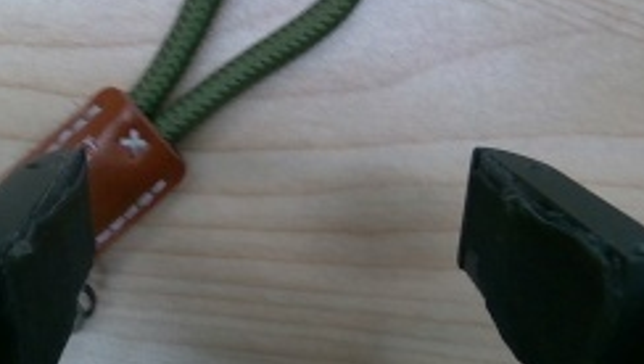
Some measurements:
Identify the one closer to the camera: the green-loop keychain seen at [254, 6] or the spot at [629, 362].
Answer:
The spot at [629, 362] is closest.
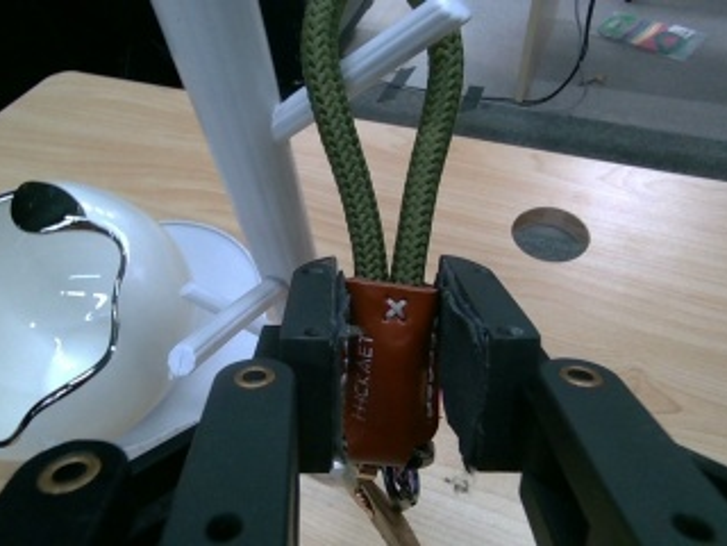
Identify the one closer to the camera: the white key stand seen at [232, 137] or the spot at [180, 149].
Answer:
The white key stand seen at [232, 137] is closest.
